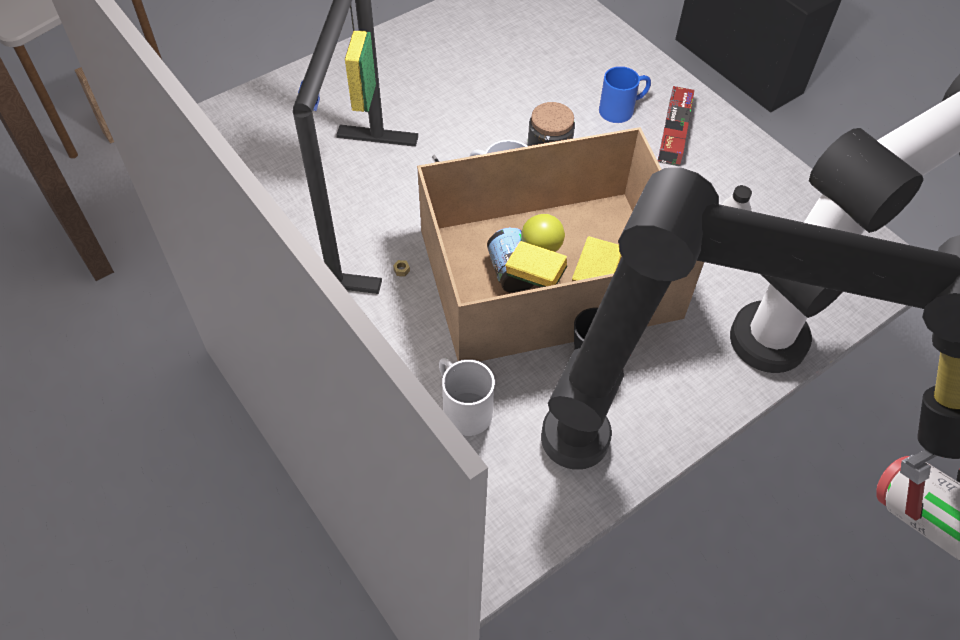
[INFO] distance from camera to the jar near (935, 505): 1.08 m
[INFO] distance from camera to the box near (676, 126): 1.76 m
[INFO] distance from camera to the sponge near (536, 265): 1.47 m
[INFO] distance from camera to the point at (268, 593): 2.06 m
[INFO] distance from camera to the mug near (621, 93): 1.75 m
[INFO] distance from camera to the point at (546, 168): 1.59 m
[INFO] the point at (603, 539) depth value: 2.14 m
[INFO] depth to the point at (231, 72): 3.07 m
